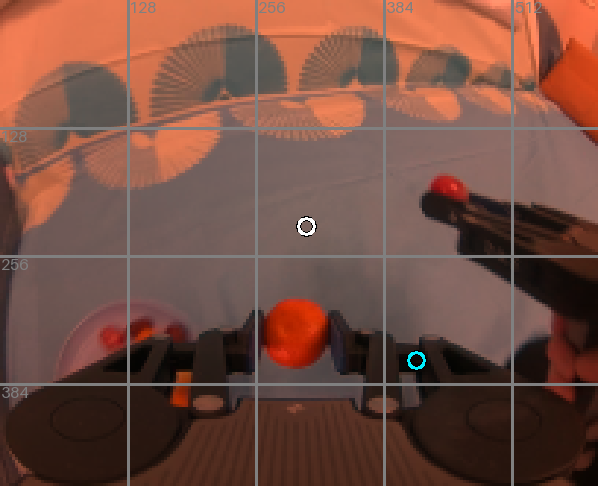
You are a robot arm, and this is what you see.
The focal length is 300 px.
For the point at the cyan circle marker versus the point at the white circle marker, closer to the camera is the point at the cyan circle marker.
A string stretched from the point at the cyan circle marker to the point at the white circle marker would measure 30.9 centimetres.
